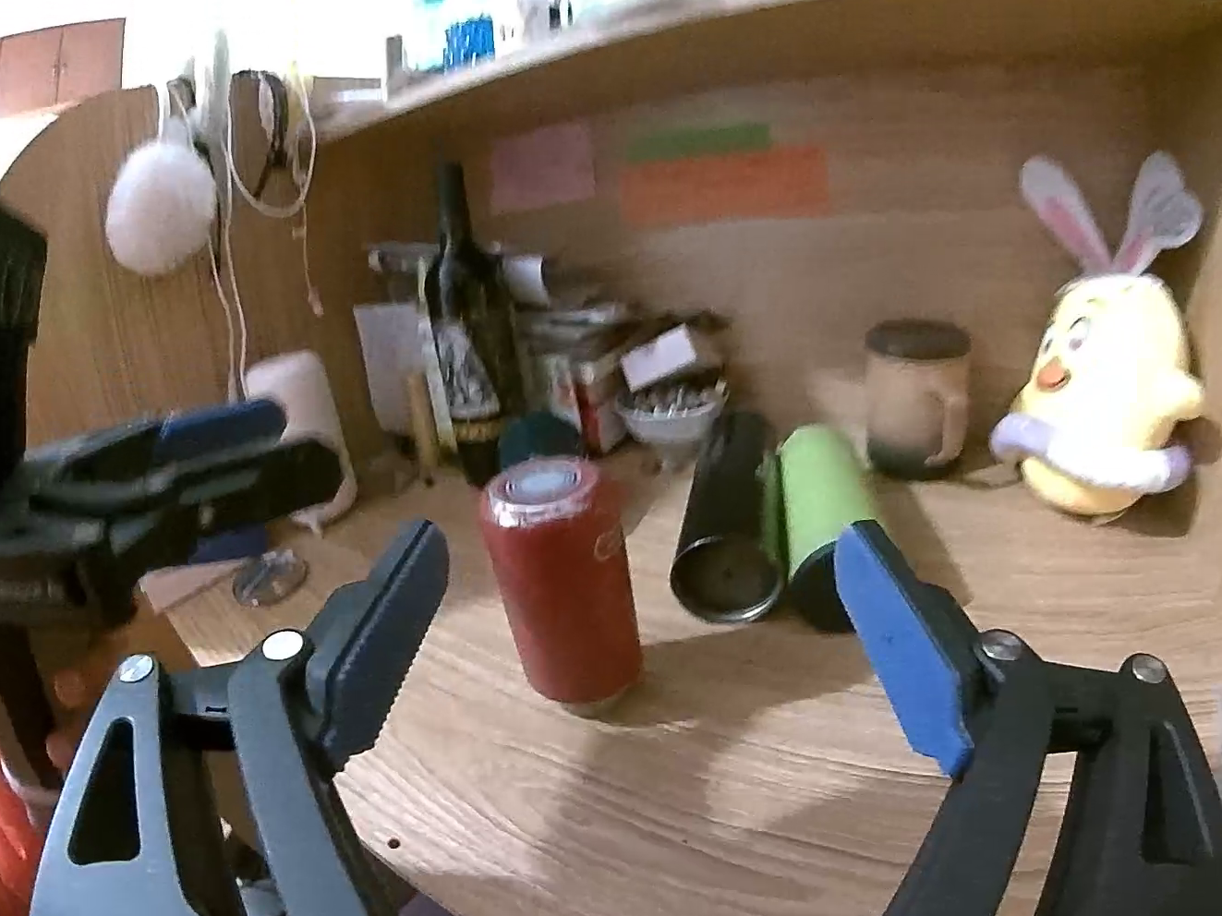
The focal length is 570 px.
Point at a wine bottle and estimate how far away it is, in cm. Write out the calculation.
Position in the image: (466, 295)
Opposite edges: (433, 330), (512, 315)
Size in pixels = √((512 − 433)² + (330 − 315)²) = 80 px
Actual size ≈ 7.0 cm
Distance from the camera = focal length × actual size ÷ size in pixels = 570 × 7.0 ÷ 80 = 49.9 cm
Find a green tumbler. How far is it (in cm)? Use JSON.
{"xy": [826, 494], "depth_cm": 32.0}
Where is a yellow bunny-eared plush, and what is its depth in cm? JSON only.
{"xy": [1108, 378], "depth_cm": 27.3}
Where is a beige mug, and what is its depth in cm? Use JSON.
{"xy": [918, 361], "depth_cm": 38.7}
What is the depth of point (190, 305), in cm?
39.6
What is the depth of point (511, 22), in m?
0.351
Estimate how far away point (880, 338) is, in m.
0.429
